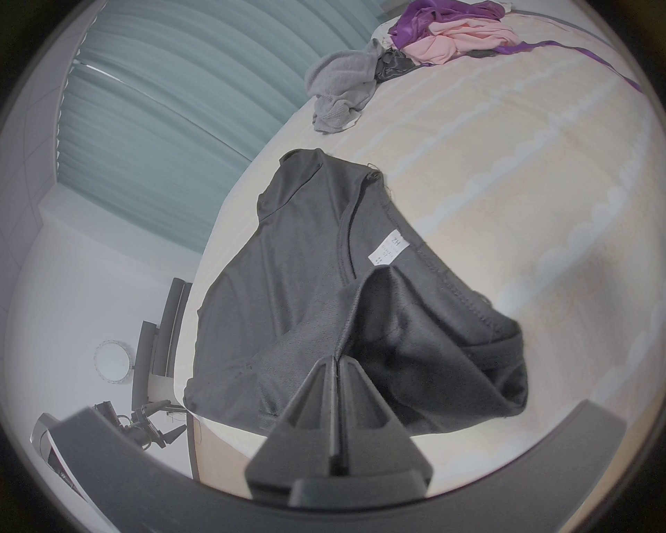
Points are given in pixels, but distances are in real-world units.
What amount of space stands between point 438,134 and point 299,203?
0.197m

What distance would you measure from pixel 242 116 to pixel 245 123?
5.8cm

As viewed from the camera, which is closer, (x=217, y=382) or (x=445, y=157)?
(x=445, y=157)

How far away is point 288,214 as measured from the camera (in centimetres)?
26.2

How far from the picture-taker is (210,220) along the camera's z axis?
1794mm

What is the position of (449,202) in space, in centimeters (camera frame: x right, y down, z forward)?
(8.7, -4.8, 11.6)

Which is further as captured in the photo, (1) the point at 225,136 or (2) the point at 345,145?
(1) the point at 225,136

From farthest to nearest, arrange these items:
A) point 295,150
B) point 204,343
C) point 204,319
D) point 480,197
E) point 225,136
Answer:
1. point 225,136
2. point 204,319
3. point 204,343
4. point 295,150
5. point 480,197

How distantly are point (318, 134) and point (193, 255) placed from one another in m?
2.586

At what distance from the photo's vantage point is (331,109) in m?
0.247

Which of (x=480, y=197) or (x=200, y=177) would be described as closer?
(x=480, y=197)

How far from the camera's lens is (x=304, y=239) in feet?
0.699

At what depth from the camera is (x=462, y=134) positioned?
0.398 feet

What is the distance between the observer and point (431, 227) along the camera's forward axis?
12.0 centimetres

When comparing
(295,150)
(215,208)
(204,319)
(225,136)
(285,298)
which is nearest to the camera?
(285,298)

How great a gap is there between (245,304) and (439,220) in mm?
278

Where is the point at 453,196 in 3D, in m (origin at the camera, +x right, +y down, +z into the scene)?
(0.091, -0.052, 0.114)

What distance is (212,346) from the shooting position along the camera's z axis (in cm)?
31.2

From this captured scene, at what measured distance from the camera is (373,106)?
252 millimetres

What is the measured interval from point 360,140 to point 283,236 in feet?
0.597

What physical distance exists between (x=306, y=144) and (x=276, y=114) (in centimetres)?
120.7

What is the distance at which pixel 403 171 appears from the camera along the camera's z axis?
0.511 feet

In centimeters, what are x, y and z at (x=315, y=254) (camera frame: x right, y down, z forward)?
(-1.8, -1.3, 18.9)
